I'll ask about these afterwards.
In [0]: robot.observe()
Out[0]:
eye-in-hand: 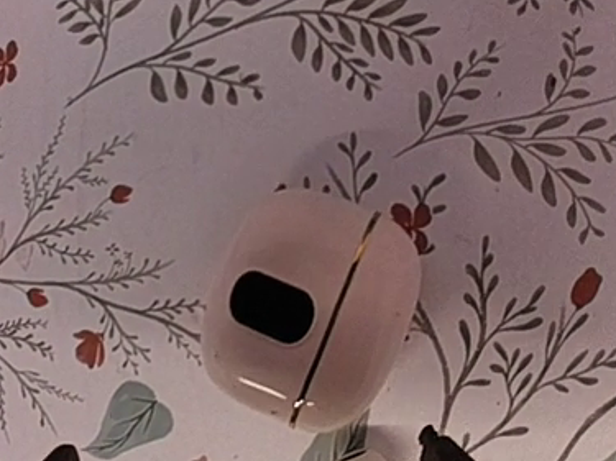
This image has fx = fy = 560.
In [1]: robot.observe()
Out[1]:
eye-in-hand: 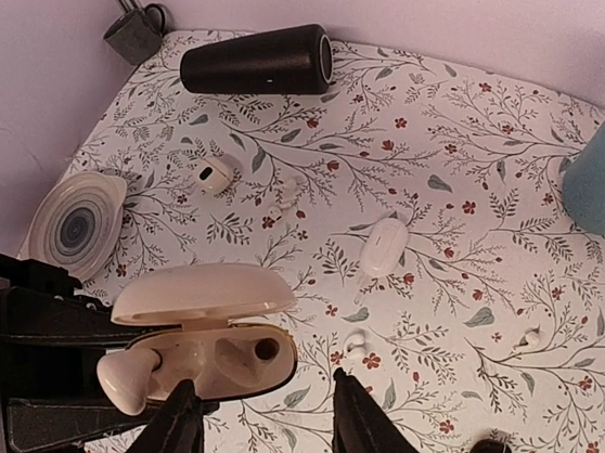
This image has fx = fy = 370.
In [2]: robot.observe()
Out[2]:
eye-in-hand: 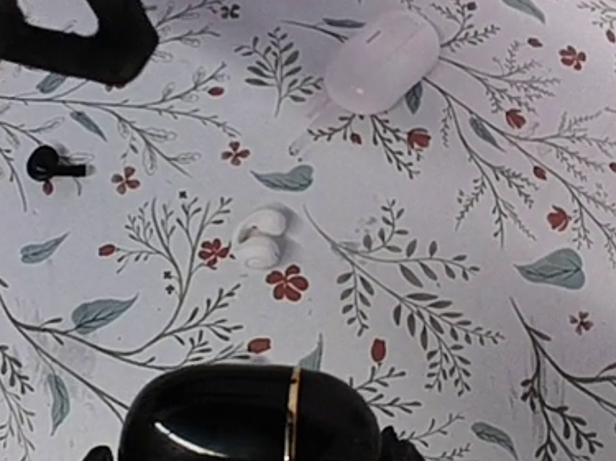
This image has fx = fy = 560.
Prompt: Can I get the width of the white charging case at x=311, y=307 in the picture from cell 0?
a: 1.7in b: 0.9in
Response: a

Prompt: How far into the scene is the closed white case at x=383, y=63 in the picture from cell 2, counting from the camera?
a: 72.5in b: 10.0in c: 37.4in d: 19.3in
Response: b

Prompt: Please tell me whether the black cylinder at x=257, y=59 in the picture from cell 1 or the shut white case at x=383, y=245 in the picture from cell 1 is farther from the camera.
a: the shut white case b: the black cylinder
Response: b

